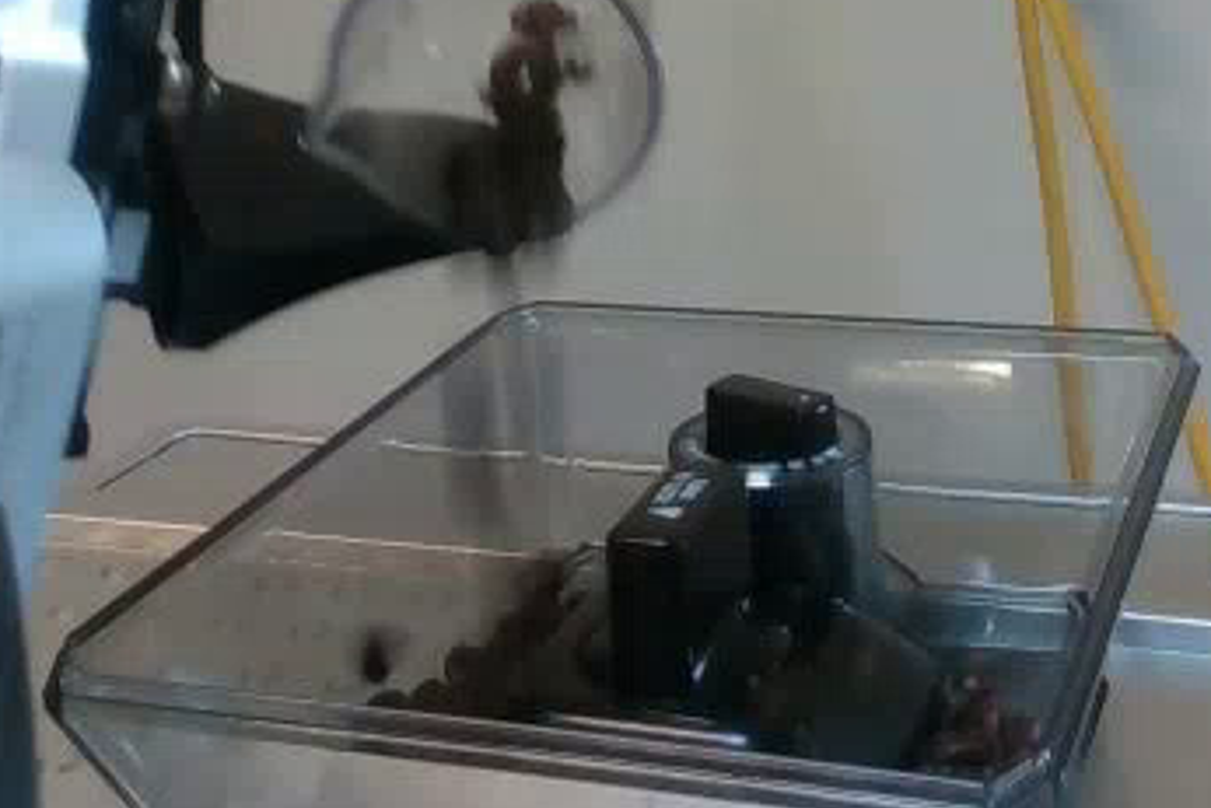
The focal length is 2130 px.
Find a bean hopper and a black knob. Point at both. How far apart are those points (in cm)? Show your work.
Bean hopper: pixel (666, 648), depth ≈ 31.8 cm
Black knob: pixel (761, 421), depth ≈ 33.8 cm
Gap in the image plane ≈ 3.5 cm
Depth gap = 33.8 - 31.8 = 2.0 cm
Straight-line distance = √(gap in the image plane² + depth gap²) = √(3.5² + 2.0²) = 4.0 cm
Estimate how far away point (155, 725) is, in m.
0.281
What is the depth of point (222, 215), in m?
0.340
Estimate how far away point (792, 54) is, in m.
1.165
